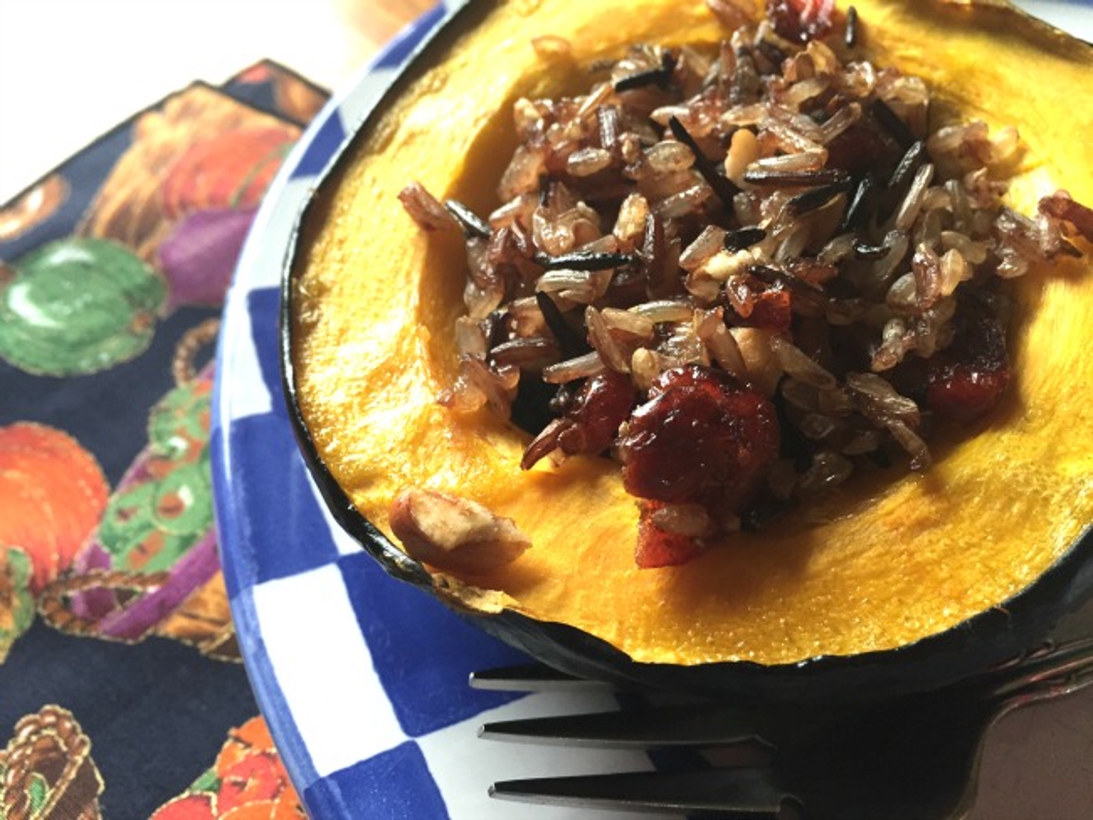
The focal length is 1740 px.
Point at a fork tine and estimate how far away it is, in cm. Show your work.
Pixel: (654, 792)
Endpoints: (490, 788), (786, 795)
Size in the image = sqrt((786 - 490)**2 + (795 - 788)**2) = 296 px
Real size ~ 3.9 cm
Distance from the camera = focal length * real size / size in the image = 1740 * 3.9 / 296 = 22.9 cm
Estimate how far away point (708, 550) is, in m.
0.221
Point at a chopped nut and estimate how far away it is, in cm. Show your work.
Pixel: (454, 531)
Endpoints: (390, 513), (522, 553)
Size in the image = sqrt((522 - 390)**2 + (553 - 513)**2) = 138 px
Real size ~ 1.7 cm
Distance from the camera = focal length * real size / size in the image = 1740 * 1.7 / 138 = 21.4 cm
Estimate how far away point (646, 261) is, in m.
0.237
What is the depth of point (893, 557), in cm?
21.4
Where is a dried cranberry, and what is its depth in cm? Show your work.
Pixel: (700, 441)
Endpoints: (621, 456), (777, 425)
Size in the image = sqrt((777 - 621)**2 + (456 - 425)**2) = 159 px
Real size ~ 2.0 cm
Distance from the camera = focal length * real size / size in the image = 1740 * 2.0 / 159 = 21.9 cm
